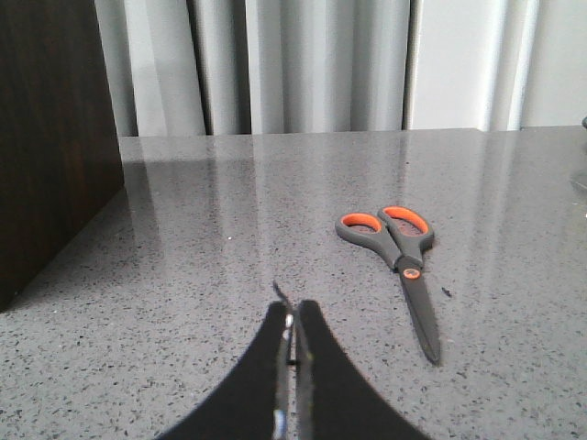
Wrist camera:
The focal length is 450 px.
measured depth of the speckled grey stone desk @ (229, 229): 15.7 inches
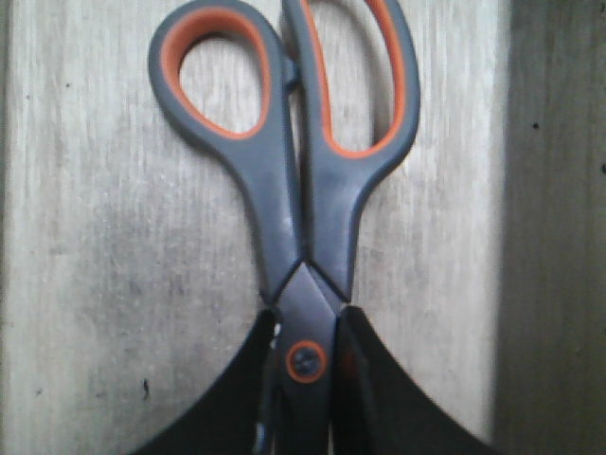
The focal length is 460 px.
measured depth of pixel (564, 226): 6.6 inches
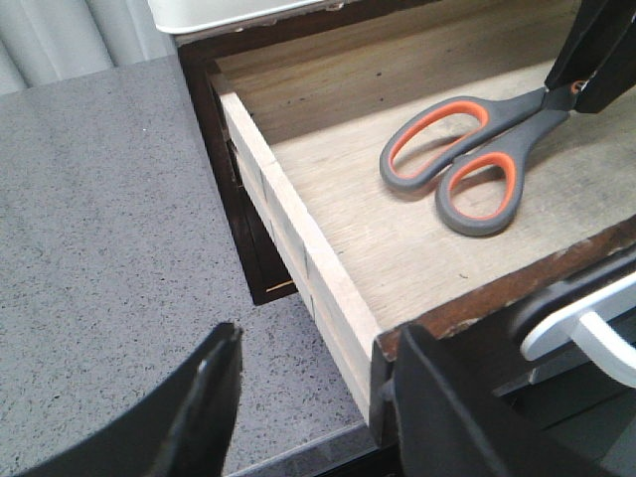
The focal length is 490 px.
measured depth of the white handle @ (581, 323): 6.6 inches
